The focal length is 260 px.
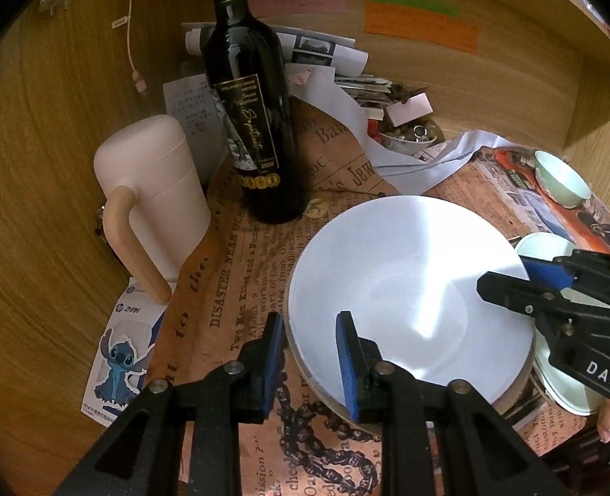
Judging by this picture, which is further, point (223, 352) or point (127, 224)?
point (223, 352)

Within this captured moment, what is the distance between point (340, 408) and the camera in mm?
95

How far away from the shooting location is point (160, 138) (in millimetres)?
145

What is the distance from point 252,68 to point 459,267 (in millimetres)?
221

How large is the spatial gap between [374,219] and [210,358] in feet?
0.518

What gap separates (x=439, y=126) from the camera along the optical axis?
0.390 metres

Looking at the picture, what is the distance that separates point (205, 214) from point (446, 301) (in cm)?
20.9

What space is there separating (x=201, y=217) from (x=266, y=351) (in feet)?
0.515

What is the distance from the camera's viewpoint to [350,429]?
12.6 cm

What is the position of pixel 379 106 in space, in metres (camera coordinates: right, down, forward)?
(0.099, -0.191, 0.293)

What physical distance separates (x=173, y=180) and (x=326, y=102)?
0.190 m

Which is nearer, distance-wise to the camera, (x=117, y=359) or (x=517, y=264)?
(x=517, y=264)

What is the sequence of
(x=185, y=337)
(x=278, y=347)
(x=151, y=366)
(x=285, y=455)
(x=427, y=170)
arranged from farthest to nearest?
(x=427, y=170)
(x=185, y=337)
(x=151, y=366)
(x=285, y=455)
(x=278, y=347)

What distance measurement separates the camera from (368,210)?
6.33 inches

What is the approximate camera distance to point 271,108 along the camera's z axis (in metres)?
0.193

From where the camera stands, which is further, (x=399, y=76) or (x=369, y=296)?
(x=399, y=76)

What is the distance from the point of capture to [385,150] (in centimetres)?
32.7

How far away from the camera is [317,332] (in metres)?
0.134

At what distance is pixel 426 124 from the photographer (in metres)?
0.343

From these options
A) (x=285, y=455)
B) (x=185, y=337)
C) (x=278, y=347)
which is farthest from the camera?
(x=185, y=337)

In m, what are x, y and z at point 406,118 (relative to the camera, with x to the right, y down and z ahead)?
(0.149, -0.194, 0.321)

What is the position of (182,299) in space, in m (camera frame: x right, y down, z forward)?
(-0.100, 0.042, 0.187)

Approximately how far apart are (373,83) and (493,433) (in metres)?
0.359
